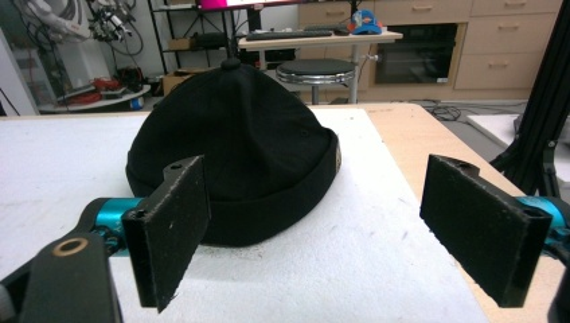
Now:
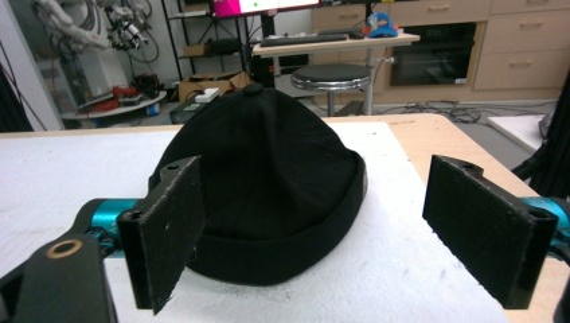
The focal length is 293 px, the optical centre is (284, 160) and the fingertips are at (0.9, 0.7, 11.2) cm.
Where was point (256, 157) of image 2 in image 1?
[232, 127]
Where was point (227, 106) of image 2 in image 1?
[205, 80]
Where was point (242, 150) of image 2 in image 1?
[219, 120]
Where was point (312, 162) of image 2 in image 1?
[288, 136]
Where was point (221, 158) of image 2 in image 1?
[198, 127]
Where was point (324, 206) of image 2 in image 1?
[296, 173]
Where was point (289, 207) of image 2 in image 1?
[262, 173]
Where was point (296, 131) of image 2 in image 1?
[274, 109]
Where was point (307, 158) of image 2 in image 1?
[283, 132]
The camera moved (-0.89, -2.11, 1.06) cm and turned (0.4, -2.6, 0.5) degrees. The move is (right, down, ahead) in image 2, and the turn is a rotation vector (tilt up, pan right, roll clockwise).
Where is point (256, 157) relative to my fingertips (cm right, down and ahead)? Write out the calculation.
In image 1: (232, 127)
Lens distortion: small
Corrected for the turn = (232, 127) rotated by (-0.4, 2.6, -0.5) degrees = (245, 130)
Shift in y = 130 - 157 = -27 px
Pixels from centre = 130 - 160 = -30 px
Depth = (focal length × move down - pixels from centre × move ahead) / shift = (293 × (-2.11) - (-30) × 1.06) / (-27) = (-618.23 - (-31.8)) / (-27) = -586.43 / (-27) = 21.7 cm
Right of the camera = (x - centre x) × depth / focal length = (256 - 284) × 21.7 / 293 = -2.1 cm
Down from the camera = (y - centre y) × depth / focal length = (157 - 160) × 21.7 / 293 = -0.2 cm
Offset = (right, down, depth) - fingertips = (-2.1, -0.2, 21.7) - (0.9, 0.7, 11.2) = (-3.0, -0.9, 10.5) cm
Between the fingers? no
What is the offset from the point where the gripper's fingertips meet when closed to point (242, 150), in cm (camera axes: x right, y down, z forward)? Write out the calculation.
In image 1: (219, 120)
Lens distortion: small
Corrected for the turn = (219, 120) rotated by (-0.4, 2.6, -0.5) degrees = (233, 123)
Shift in y = 123 - 150 = -27 px
Pixels from centre = 123 - 160 = -37 px
Depth = (focal length × move down - pixels from centre × move ahead) / shift = (293 × (-2.11) - (-37) × 1.06) / (-27) = (-618.23 - (-39.22)) / (-27) = -579.01 / (-27) = 21.4 cm
Right of the camera = (x - centre x) × depth / focal length = (242 - 284) × 21.4 / 293 = -3.1 cm
Down from the camera = (y - centre y) × depth / focal length = (150 - 160) × 21.4 / 293 = -0.7 cm
Offset = (right, down, depth) - fingertips = (-3.1, -0.7, 21.4) - (0.9, 0.7, 11.2) = (-4.0, -1.4, 10.2) cm
Between the fingers? no
